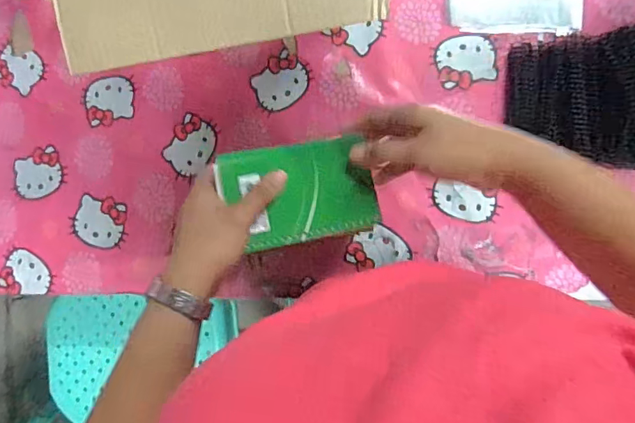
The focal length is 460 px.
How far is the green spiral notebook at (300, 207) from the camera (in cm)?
41.3
